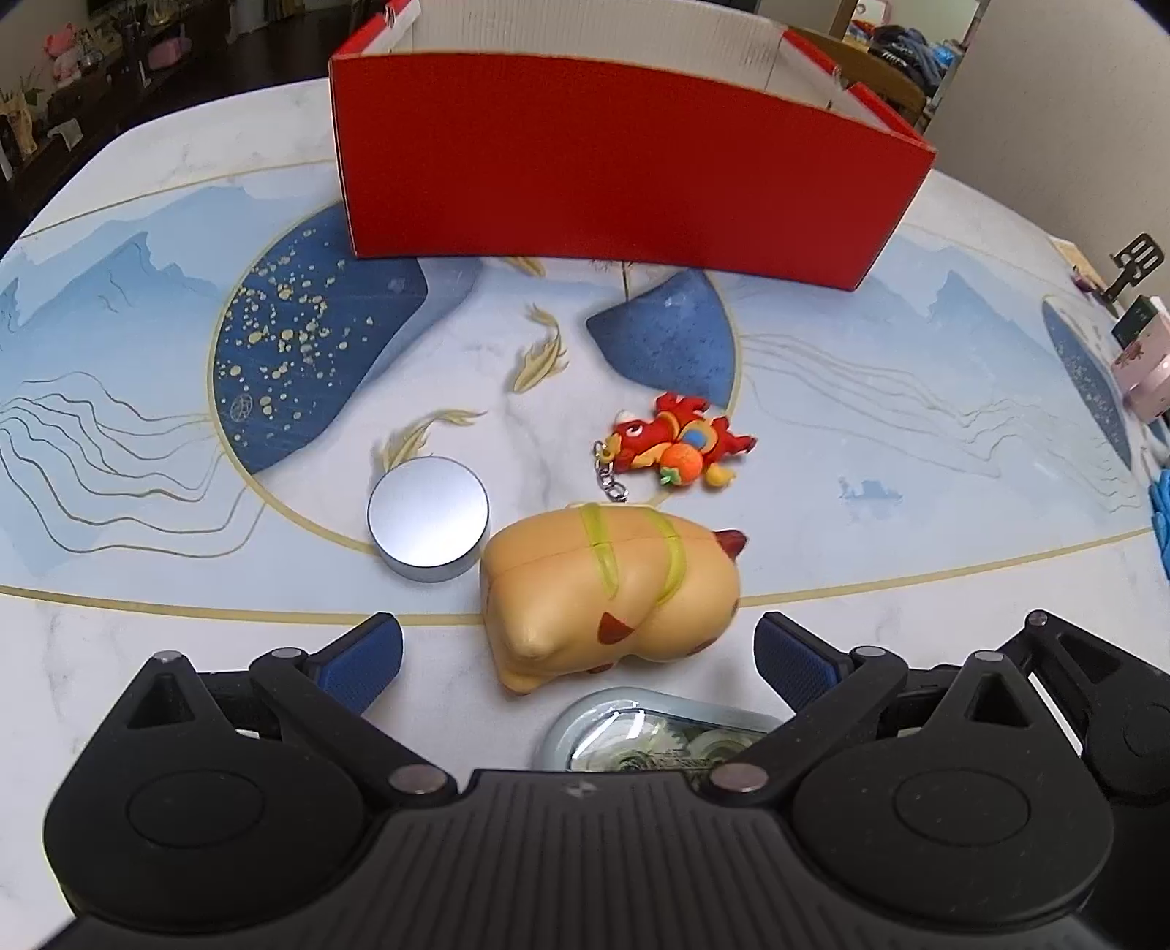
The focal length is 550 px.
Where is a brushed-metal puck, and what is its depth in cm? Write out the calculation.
Location: (428, 517)
Edge pixels: (415, 581), (439, 457)
Span in the image = √((439 - 415)² + (581 - 457)²) = 126 px
Actual span ≈ 4.2 cm
Depth = focal length × actual span / span in the image = 550 × 4.2 / 126 = 18.3 cm
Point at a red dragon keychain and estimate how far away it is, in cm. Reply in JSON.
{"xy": [677, 446], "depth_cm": 19.7}
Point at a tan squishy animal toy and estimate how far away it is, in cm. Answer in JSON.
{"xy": [608, 593], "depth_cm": 13.1}
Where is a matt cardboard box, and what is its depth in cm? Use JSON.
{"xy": [622, 176], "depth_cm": 21.3}
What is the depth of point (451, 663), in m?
0.16
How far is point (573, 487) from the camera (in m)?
0.20
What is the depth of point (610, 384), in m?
0.22
